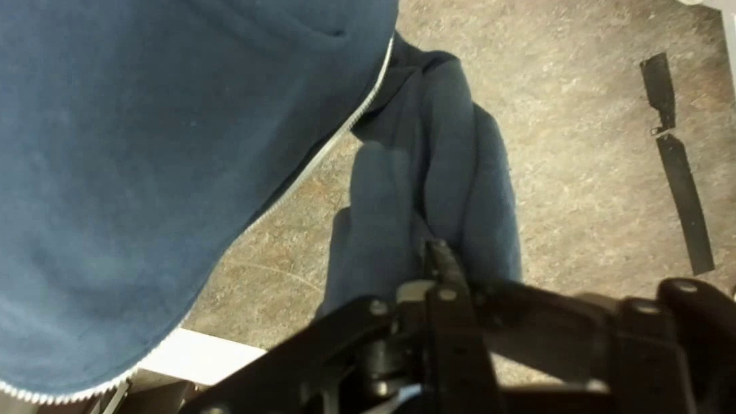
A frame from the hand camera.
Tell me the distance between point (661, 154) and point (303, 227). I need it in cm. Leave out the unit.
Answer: 85.4
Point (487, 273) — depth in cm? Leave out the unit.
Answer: 14.9
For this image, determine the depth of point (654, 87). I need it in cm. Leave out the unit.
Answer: 105.0
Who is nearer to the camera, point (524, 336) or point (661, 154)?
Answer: point (524, 336)
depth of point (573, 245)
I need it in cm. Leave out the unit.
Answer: 125.3
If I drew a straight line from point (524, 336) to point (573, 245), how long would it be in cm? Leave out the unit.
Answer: 124.9
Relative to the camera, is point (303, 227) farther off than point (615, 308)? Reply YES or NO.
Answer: YES
